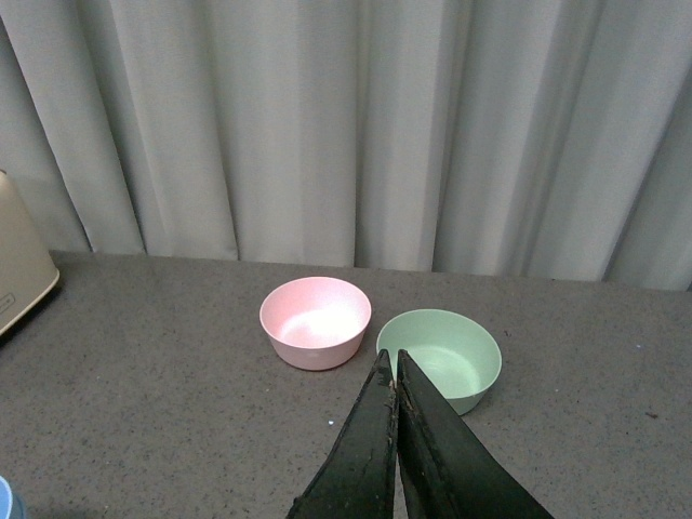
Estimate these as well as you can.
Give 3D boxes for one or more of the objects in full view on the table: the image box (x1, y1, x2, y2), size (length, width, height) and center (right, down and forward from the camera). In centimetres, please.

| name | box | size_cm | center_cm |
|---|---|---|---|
| pink bowl | [260, 277, 371, 371] | [11.7, 11.6, 4.6] | [-3.0, 7.3, 47.5] |

